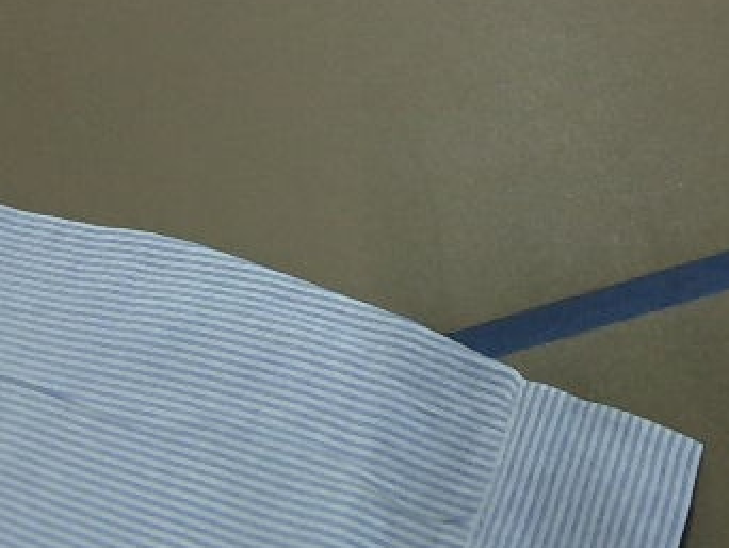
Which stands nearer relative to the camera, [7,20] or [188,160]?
[188,160]

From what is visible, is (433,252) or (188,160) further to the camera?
(188,160)

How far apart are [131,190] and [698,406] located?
178 millimetres

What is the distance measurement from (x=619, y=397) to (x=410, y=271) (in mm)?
65

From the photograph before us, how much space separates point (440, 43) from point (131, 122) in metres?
0.102

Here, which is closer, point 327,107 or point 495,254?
point 495,254

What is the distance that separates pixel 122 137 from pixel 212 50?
4.0cm

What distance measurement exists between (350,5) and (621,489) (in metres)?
0.174

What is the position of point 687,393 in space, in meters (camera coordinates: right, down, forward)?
(0.075, 0.028, 0.224)

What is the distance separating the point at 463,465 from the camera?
0.768 feet

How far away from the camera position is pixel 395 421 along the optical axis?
0.242m

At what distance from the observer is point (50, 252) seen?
306 millimetres

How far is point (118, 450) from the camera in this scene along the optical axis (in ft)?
0.876

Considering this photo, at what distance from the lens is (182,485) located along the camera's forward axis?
10.08 inches

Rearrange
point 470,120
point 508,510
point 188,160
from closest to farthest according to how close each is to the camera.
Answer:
point 508,510 → point 470,120 → point 188,160

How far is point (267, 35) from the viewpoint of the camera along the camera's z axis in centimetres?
31.8

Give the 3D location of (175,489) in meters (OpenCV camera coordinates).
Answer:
(-0.047, 0.053, 0.256)

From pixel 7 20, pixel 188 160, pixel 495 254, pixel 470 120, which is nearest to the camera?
pixel 495 254

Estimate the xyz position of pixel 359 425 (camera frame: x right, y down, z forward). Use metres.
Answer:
(-0.001, 0.037, 0.245)

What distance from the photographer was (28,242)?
1.019ft

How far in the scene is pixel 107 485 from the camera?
0.263 meters

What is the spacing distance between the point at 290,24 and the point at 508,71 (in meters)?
0.077

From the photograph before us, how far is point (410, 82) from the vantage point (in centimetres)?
29.1
